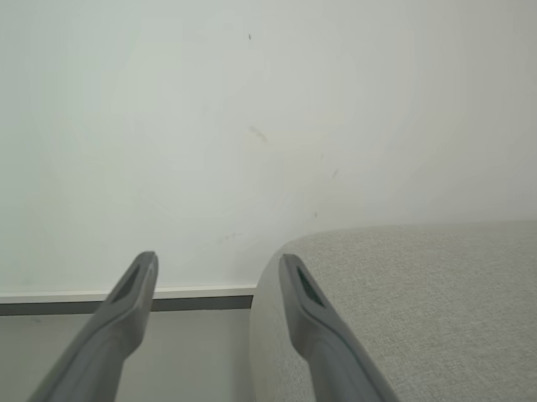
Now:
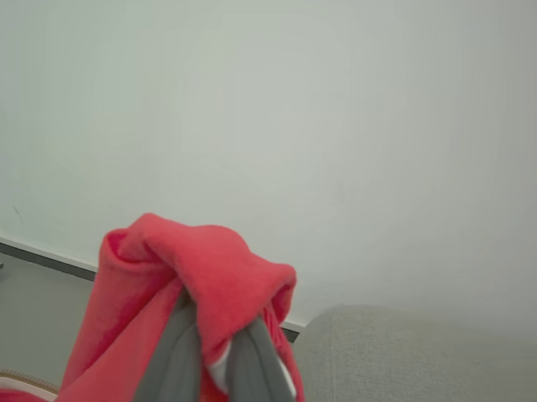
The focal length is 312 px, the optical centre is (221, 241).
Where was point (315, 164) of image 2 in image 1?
[220, 104]
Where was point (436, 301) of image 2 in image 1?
[374, 219]
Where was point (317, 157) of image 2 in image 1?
[219, 96]
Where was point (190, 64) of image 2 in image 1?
[44, 15]
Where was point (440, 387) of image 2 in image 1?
[421, 278]
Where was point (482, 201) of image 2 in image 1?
[390, 104]
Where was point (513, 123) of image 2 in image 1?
[400, 14]
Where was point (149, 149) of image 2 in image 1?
[23, 133]
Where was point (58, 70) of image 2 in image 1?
out of view
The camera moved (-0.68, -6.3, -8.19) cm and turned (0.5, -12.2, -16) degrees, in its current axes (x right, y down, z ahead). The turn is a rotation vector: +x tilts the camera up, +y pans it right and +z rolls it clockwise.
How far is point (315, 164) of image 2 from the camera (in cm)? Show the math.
Match in image 1: (220, 104)
Lens distortion: small
Without the rotation = (220, 104) rotated by (-0.5, 12.2, 16) degrees = (326, 117)
Shift in y = 117 - 164 = -47 px
Pixels from centre = 117 - 241 = -124 px
Depth = (focal length · move down - pixels from centre · move ahead) / shift = (312 · (-6.3) - (-124) · (-8.19)) / (-47) = (-1965.6 - 1015.56) / (-47) = -2981.16 / (-47) = 63.4 cm
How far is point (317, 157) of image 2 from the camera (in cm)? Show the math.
Match in image 1: (219, 96)
Lens distortion: small
Without the rotation = (219, 96) rotated by (-0.5, 12.2, 16) degrees = (327, 109)
Shift in y = 109 - 157 = -48 px
Pixels from centre = 109 - 241 = -132 px
Depth = (focal length · move down - pixels from centre · move ahead) / shift = (312 · (-6.3) - (-132) · (-8.19)) / (-48) = (-1965.6 - 1081.08) / (-48) = -3046.68 / (-48) = 63.5 cm
